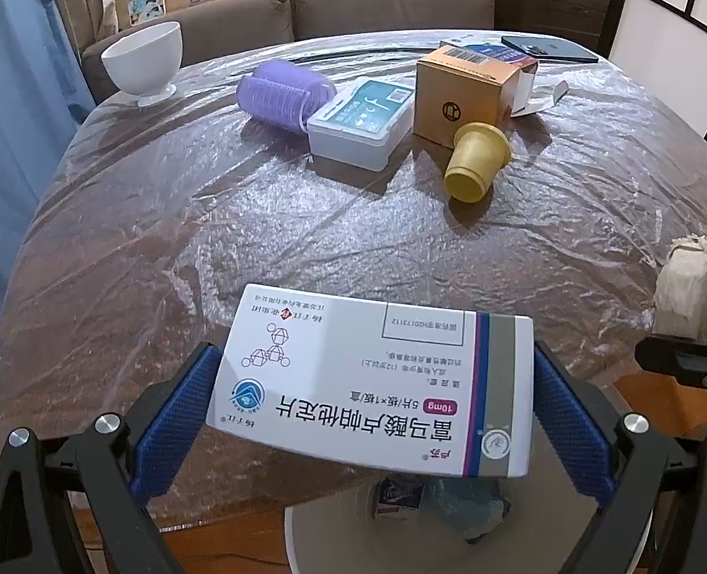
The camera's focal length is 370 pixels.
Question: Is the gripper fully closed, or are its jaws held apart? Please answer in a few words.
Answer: Held apart, gripping a box

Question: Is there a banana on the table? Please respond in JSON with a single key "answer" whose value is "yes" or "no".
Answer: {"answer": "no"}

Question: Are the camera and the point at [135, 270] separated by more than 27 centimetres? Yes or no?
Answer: no

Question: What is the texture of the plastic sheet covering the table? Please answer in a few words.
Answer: Wrinkled and shiny

